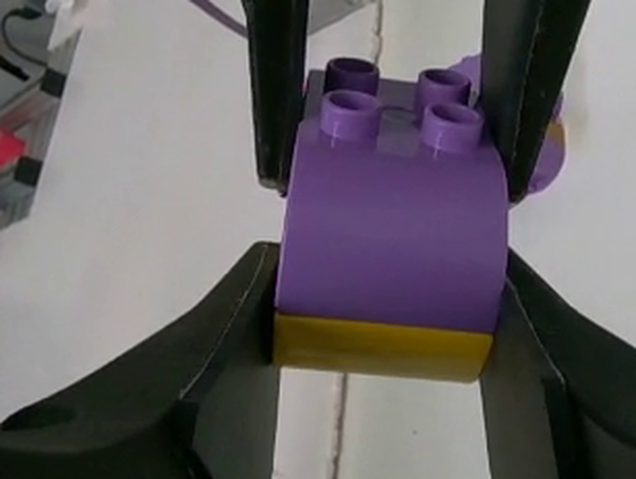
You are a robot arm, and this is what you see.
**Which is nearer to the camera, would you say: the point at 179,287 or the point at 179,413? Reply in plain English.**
The point at 179,413 is nearer the lens.

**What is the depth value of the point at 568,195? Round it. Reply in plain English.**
Depth: 0.36 meters.

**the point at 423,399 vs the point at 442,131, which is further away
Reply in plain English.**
It's the point at 423,399.

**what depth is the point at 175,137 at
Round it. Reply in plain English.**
About 0.69 meters from the camera.

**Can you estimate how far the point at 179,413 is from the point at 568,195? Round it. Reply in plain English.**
I get 0.31 meters.

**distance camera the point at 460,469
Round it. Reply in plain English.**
The depth is 0.37 meters.

